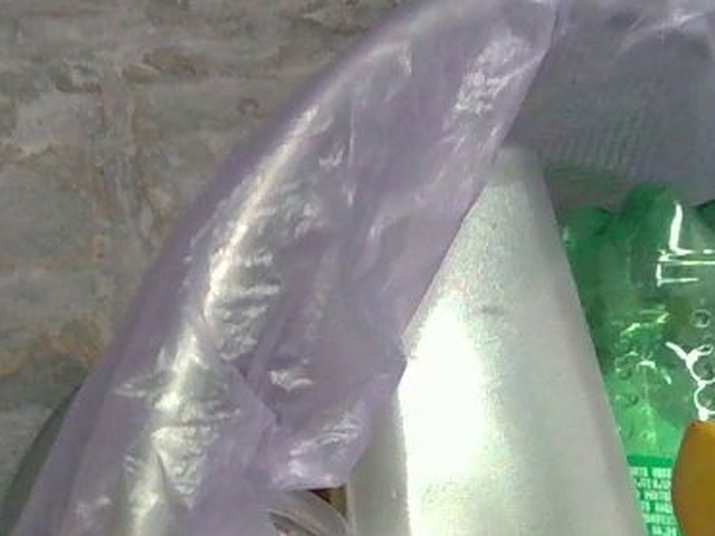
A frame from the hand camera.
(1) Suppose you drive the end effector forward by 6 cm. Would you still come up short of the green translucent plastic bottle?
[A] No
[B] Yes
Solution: B
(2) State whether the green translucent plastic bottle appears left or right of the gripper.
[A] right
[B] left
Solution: A
